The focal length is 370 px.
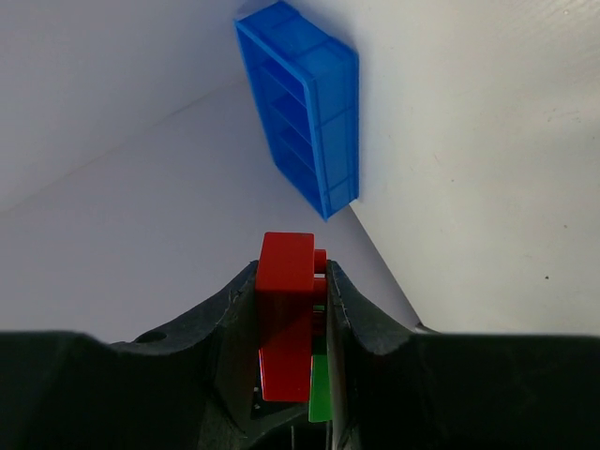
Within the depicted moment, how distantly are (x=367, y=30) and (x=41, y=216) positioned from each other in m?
0.697

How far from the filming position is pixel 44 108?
475 millimetres

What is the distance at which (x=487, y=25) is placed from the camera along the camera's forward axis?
0.968ft

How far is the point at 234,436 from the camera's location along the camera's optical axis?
88 mm

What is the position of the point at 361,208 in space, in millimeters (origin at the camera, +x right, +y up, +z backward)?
(113, 30, -772)

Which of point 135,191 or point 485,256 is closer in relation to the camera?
point 485,256

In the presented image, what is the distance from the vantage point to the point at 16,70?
38.4 centimetres

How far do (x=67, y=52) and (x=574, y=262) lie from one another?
578 millimetres

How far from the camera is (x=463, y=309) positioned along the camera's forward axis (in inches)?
24.87

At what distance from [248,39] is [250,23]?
48mm

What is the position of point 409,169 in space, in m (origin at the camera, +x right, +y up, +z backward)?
(0.145, 0.076, -0.522)

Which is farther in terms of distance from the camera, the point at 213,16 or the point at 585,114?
the point at 213,16

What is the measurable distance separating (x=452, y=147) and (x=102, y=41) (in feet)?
1.380

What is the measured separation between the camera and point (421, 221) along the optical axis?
0.580m

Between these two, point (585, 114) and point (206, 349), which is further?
point (585, 114)

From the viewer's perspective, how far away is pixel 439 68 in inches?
14.39

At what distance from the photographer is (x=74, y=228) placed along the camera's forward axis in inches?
28.86

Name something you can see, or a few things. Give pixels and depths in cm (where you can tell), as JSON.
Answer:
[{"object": "red brick", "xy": [286, 310], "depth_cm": 12.4}, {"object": "blue bin", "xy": [300, 104]}]
